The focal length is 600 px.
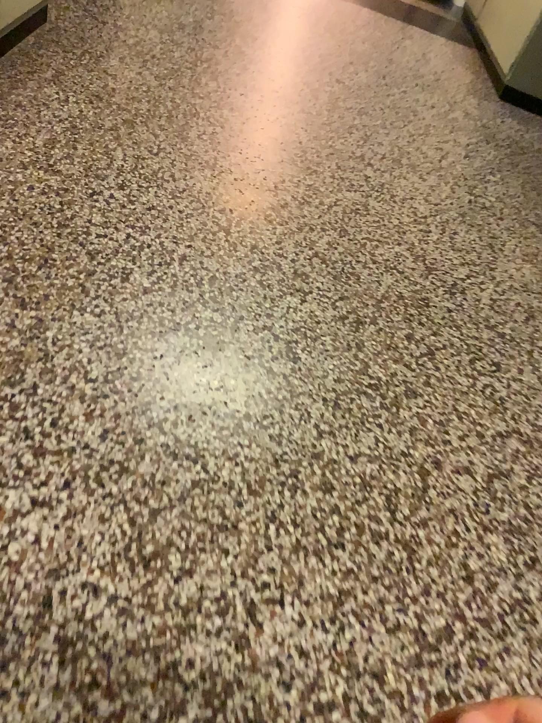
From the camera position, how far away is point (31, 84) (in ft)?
8.05

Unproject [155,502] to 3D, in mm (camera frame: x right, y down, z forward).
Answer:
(-257, 332, 1341)

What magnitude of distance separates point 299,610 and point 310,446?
0.44m

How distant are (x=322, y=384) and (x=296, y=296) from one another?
0.39 meters

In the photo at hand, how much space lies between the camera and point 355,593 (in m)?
1.33

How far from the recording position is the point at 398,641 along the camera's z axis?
4.21ft

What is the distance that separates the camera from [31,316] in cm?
161

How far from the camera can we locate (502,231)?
280cm

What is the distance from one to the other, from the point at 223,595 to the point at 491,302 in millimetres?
1620

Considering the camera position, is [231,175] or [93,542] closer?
[93,542]

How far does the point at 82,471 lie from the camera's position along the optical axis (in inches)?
52.7

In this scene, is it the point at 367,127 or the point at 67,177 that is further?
the point at 367,127

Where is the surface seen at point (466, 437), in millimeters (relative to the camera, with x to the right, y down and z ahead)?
(578, 247, 1772)

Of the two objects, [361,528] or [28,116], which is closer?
[361,528]

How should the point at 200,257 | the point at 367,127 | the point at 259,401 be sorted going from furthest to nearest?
the point at 367,127, the point at 200,257, the point at 259,401

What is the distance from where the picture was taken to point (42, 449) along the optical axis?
1349mm

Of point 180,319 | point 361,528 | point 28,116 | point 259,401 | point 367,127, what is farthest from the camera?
point 367,127

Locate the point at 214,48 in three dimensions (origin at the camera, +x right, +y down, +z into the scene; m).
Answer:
(-0.31, -1.70, 3.34)

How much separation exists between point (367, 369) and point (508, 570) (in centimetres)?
68

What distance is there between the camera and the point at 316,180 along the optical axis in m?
2.63

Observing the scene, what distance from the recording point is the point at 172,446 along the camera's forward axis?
146 centimetres

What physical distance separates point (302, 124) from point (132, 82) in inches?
33.0

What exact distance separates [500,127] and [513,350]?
235 centimetres
